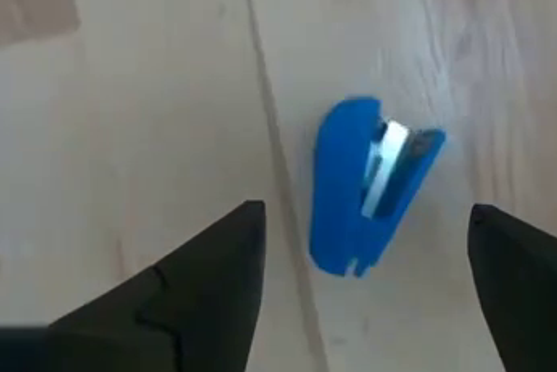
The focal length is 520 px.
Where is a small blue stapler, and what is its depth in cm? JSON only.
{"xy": [358, 205], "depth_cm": 11.4}
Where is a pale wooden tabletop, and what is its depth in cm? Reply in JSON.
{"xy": [45, 84], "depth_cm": 13.1}
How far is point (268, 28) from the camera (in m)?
0.130
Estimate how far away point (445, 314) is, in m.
0.129
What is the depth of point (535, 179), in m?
0.128
